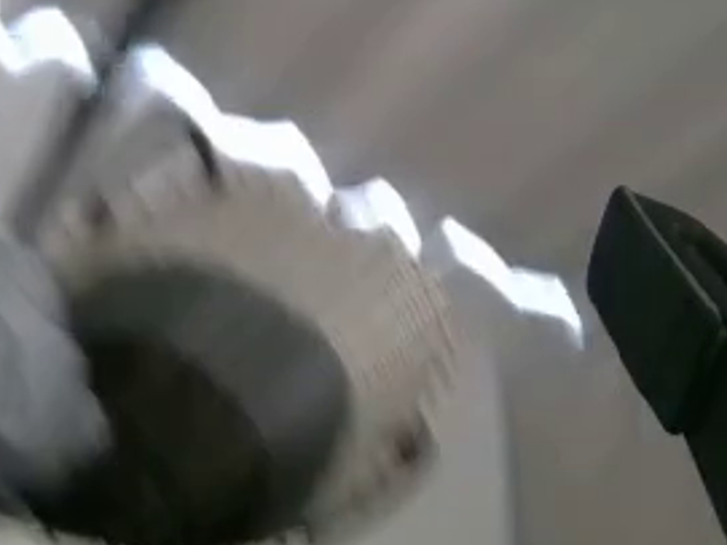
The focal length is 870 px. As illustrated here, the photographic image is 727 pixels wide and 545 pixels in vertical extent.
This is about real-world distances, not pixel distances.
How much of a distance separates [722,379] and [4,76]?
4.258 ft

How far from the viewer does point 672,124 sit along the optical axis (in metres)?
1.378

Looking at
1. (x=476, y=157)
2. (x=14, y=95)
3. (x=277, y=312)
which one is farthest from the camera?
(x=476, y=157)

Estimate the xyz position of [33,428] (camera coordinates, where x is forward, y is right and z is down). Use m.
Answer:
(0.596, -0.236, 0.113)

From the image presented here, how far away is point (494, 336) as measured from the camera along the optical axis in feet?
5.462

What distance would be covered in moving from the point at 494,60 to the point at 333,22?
243 mm

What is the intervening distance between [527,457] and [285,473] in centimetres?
62.0

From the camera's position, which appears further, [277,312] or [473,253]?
[473,253]

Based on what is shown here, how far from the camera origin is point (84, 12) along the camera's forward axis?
1.300 m

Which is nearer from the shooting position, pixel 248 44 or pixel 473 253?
pixel 248 44

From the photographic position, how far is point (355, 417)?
927 mm

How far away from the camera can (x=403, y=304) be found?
3.012 feet

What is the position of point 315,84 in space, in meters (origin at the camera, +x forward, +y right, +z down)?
(1.386, -0.080, -0.301)

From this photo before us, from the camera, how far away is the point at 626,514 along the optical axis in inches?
51.81

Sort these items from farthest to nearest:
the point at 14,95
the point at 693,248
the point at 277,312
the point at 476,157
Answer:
the point at 476,157
the point at 14,95
the point at 277,312
the point at 693,248

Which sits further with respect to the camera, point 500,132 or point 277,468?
point 500,132

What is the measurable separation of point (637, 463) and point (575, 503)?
0.111m

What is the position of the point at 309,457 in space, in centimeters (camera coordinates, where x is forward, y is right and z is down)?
(95.6, -6.1, 20.1)

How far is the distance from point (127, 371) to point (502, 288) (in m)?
0.881

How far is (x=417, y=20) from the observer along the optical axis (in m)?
1.290

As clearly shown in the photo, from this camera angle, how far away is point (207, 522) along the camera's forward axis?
1.008 metres

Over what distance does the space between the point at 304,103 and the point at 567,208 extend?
1.572 ft

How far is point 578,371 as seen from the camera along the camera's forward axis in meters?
1.521
